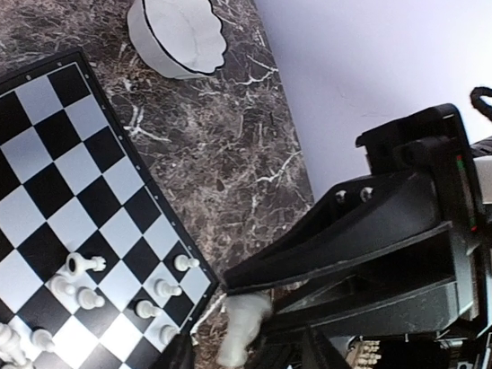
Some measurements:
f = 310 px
Query: How far is it from the fingertips to the board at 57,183?
A: 18.5 cm B: 33.2 cm
Result: A: 18.5 cm
Query: How far is it from the fingertips to the small cream pawn at 145,311?
A: 17.8 cm B: 32.3 cm
Result: A: 17.8 cm
Query: How far is it from the fingertips to the white bowl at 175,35?
A: 76.3 cm B: 36.1 cm
Result: B: 36.1 cm
